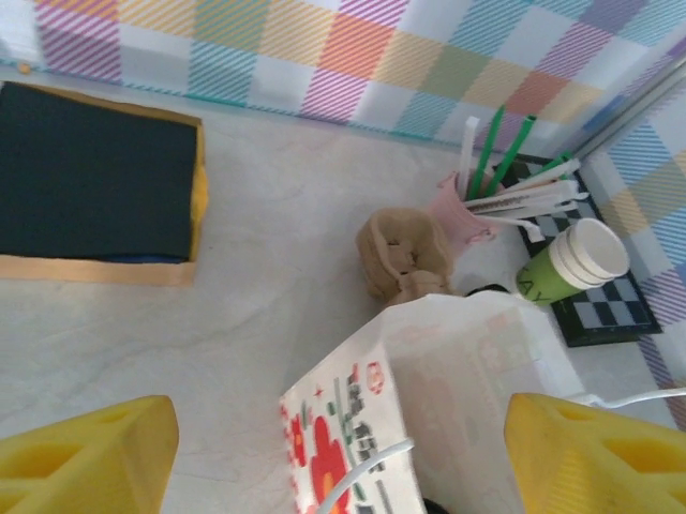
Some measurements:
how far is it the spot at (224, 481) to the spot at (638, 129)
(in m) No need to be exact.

0.91 m

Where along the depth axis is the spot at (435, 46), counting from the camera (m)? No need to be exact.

0.62 m

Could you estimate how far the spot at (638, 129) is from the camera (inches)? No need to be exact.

31 in

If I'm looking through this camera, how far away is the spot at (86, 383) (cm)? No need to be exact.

39 cm

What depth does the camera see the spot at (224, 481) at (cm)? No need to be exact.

40 cm

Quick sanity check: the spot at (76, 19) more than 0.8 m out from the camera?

nope

